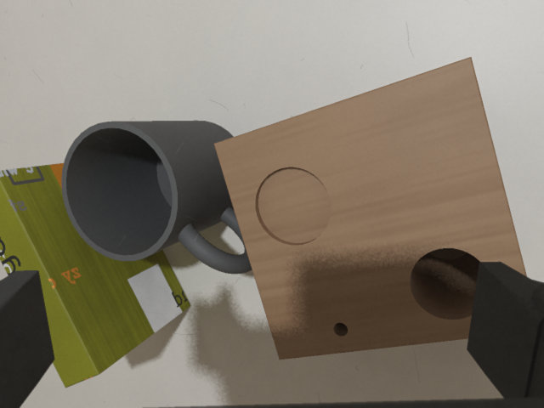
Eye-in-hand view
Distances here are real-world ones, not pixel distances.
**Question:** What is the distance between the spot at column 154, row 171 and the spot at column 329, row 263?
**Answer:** 156 mm

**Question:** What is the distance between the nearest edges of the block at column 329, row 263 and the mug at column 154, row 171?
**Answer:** 14 mm

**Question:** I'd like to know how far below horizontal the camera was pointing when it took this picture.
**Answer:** 67°

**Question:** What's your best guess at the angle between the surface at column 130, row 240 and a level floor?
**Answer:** 90°

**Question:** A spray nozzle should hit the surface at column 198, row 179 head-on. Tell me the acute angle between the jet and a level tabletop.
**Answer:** 0°

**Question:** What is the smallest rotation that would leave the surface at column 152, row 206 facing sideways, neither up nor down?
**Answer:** 0°

